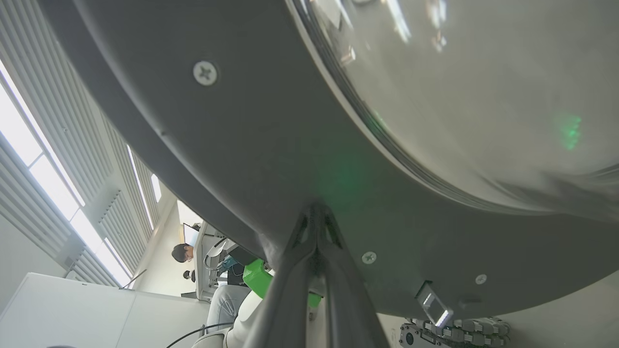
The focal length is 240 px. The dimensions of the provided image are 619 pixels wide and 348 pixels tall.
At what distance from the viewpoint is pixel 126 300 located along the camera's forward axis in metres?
1.285

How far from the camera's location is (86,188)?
2262 millimetres

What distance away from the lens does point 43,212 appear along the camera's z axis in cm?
180.3

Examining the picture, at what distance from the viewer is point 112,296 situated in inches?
50.48

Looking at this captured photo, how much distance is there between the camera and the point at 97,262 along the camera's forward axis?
2531 mm

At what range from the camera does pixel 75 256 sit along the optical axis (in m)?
2.230
